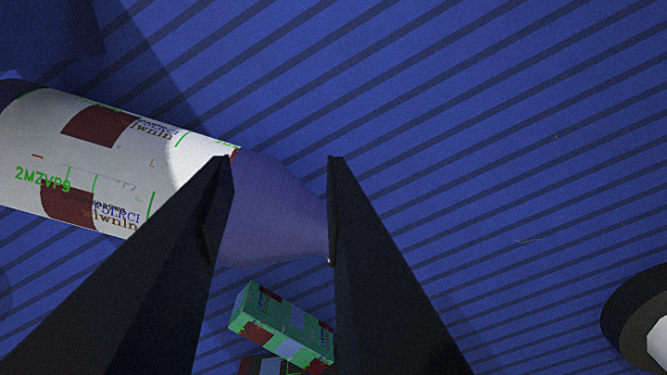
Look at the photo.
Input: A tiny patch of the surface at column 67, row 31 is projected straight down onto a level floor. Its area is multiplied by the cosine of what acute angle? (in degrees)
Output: About 90°.
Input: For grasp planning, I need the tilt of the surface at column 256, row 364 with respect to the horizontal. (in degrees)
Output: About 90°.
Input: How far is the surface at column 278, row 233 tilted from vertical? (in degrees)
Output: About 59°.
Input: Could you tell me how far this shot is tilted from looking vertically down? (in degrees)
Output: About 28°.
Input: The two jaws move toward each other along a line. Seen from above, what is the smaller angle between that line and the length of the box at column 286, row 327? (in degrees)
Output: About 37°.
